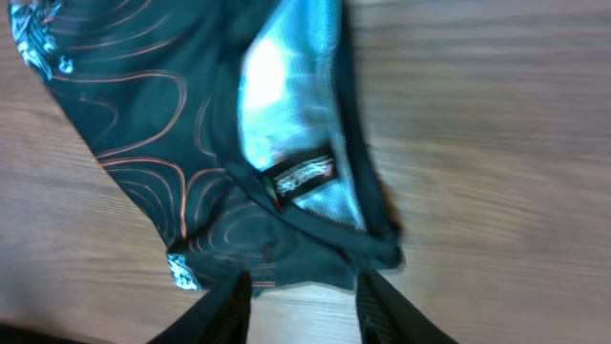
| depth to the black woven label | 216 millimeters |
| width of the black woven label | 30 millimeters |
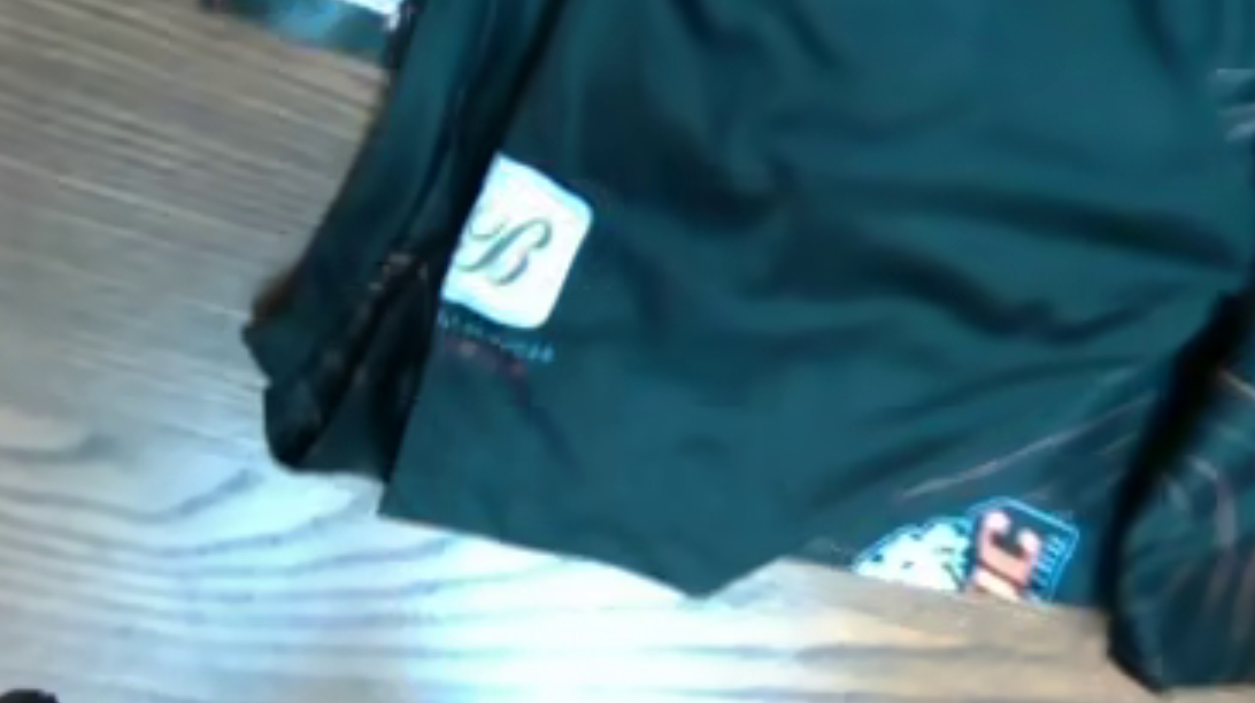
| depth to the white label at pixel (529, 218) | 250 millimeters |
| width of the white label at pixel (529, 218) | 26 millimeters |
